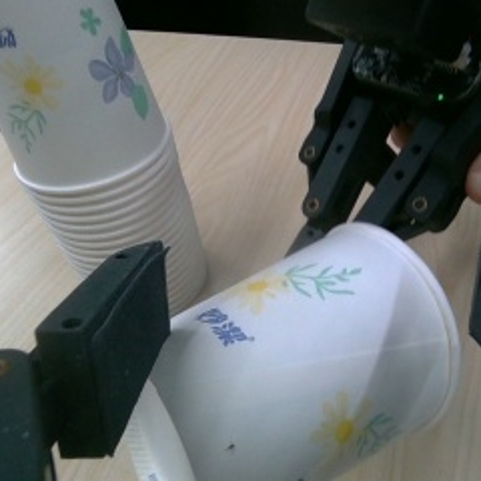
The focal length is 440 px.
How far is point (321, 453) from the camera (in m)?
0.11
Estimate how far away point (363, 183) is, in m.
0.17
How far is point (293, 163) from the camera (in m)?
0.35
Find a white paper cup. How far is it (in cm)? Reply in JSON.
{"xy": [307, 369], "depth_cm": 11.2}
